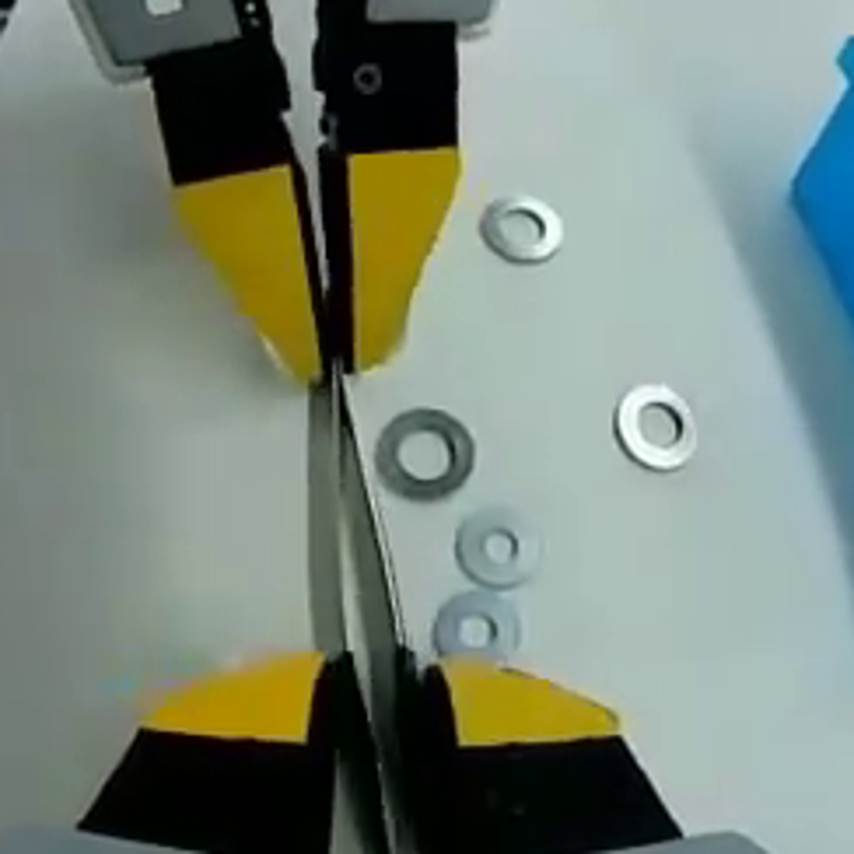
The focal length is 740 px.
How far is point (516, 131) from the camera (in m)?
0.19
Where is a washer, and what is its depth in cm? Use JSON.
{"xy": [425, 421], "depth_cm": 14.7}
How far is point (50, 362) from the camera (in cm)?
14.9
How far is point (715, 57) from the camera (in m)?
0.22
